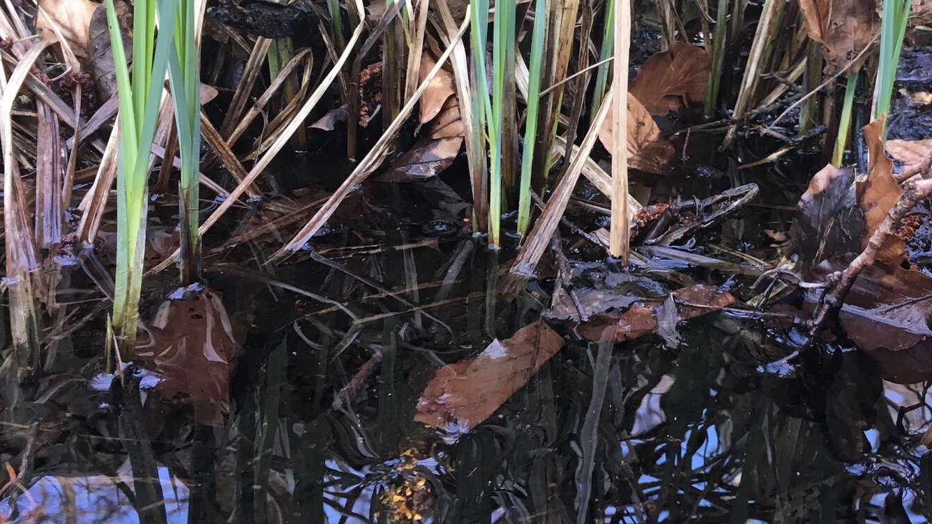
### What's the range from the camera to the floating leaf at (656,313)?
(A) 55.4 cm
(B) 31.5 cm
A

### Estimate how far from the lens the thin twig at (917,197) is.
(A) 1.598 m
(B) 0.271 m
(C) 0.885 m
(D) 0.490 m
D

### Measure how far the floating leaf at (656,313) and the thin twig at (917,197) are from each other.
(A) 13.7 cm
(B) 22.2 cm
A

